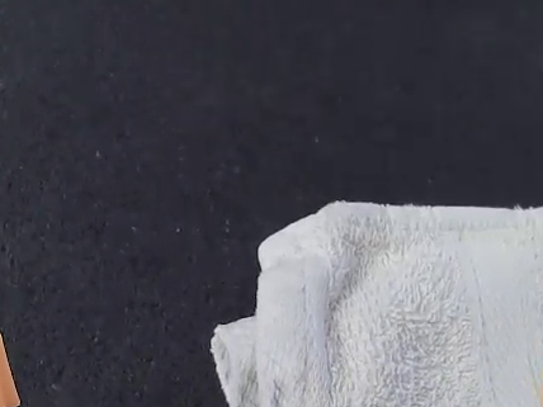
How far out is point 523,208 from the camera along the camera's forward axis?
228mm

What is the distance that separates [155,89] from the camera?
0.764 feet

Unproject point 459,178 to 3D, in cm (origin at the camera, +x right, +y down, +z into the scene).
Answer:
(6.4, -0.9, 23.3)

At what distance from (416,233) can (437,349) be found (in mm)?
38

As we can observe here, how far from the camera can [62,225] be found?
8.31 inches

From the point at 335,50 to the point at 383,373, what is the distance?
0.117 m

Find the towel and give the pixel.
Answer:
(418, 363)

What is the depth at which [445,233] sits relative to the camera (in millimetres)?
219

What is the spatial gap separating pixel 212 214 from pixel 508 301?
0.098 m

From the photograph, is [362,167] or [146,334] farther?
[362,167]

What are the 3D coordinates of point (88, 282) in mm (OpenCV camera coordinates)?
(-56, 23, 206)

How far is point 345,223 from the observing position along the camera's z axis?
0.215m

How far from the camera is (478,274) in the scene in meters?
0.213

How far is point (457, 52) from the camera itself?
25.4 cm

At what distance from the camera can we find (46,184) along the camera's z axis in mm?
216

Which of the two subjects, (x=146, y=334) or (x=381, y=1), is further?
(x=381, y=1)

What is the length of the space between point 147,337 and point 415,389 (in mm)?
80

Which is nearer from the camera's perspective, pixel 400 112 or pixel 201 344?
pixel 201 344
